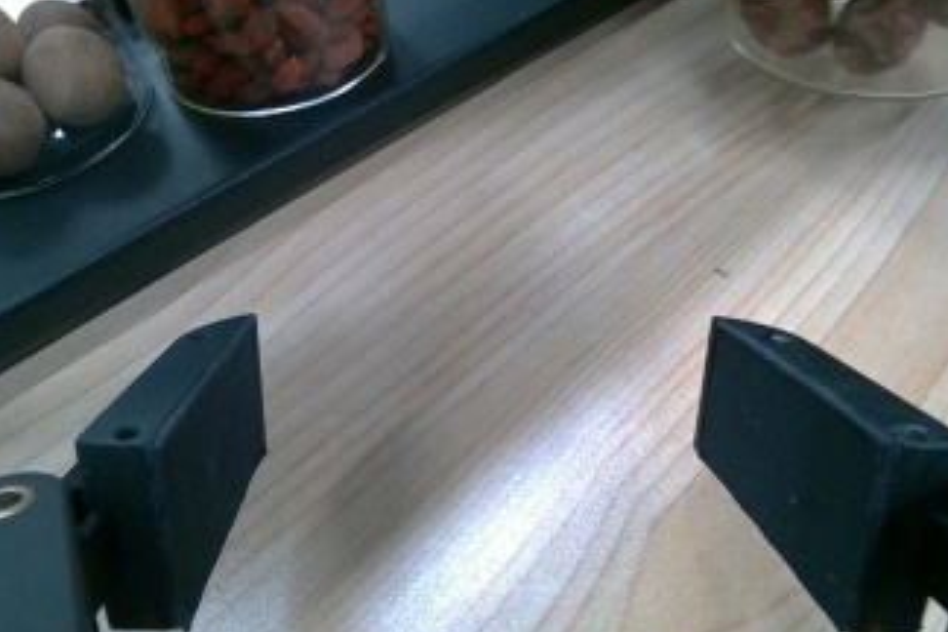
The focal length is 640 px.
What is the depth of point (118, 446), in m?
0.057
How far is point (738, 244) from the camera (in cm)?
14.7
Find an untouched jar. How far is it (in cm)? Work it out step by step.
Position in the image: (267, 30)
Opposite edges: (156, 40), (384, 40)
Span in the image = 384 - 156 = 228 px
True span ~ 5.7 cm
Depth = focal length * true span / span in the image = 640 * 5.7 / 228 = 16.0 cm
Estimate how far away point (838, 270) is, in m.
0.140
